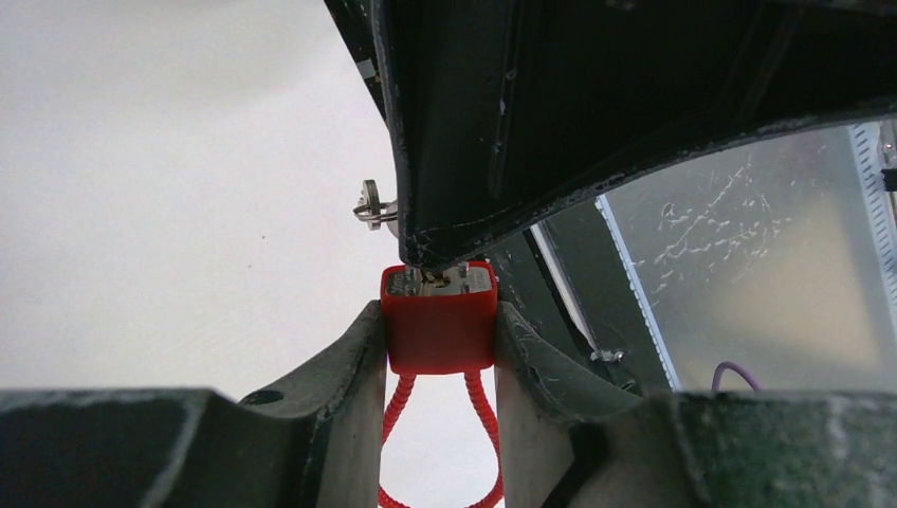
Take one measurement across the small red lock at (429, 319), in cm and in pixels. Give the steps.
True size: about 3.1 cm
Opposite edges: (386, 322), (495, 315)
Size in pixels = sqrt((495 - 386)^2 + (322 - 315)^2) = 109 px
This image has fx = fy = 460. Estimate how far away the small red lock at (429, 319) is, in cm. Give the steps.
Depth = focal length * true size / size in pixels = 460 * 3.1 / 109 = 13.1 cm
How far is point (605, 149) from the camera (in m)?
0.08
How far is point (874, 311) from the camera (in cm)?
57.9
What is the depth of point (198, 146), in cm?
29.8
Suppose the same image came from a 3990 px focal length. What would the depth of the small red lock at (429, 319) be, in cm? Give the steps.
Depth = focal length * true size / size in pixels = 3990 * 3.1 / 109 = 113.5 cm
